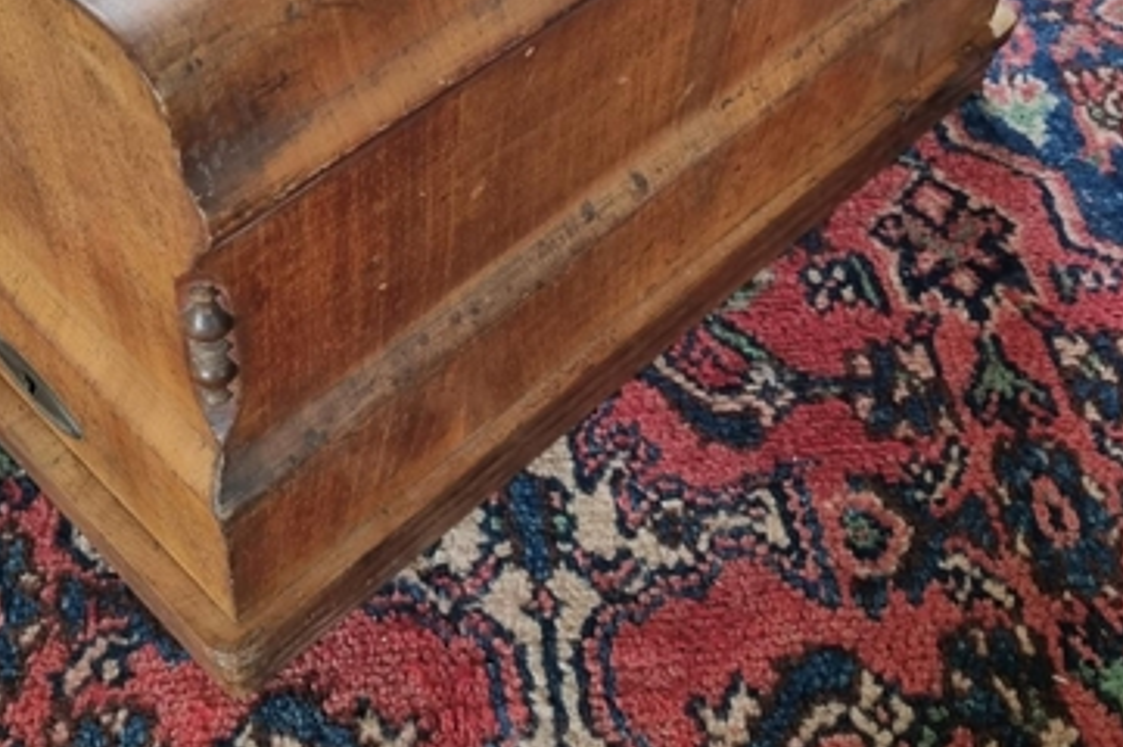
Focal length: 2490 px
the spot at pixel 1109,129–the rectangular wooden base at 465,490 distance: 39.6 cm
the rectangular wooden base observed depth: 99.8 cm
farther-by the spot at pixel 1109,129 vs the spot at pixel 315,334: 32.8 cm
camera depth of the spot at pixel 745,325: 109.8 cm
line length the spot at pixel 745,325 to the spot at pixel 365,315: 26.0 cm
